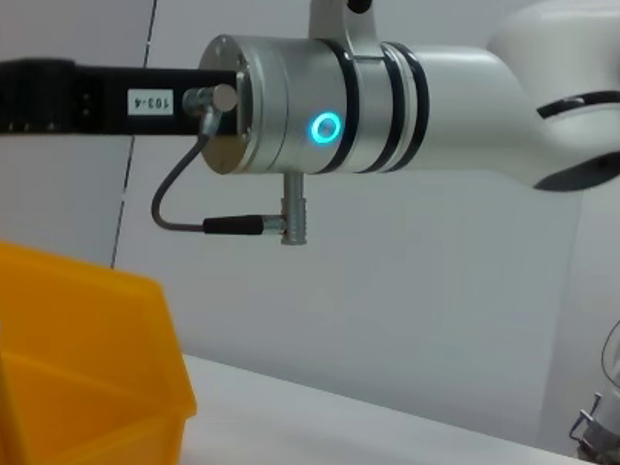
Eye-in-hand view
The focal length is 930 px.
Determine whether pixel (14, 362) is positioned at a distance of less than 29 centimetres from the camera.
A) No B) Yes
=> A) No
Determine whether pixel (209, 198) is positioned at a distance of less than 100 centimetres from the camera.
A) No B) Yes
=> B) Yes
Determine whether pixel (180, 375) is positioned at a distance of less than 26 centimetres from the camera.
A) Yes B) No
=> B) No
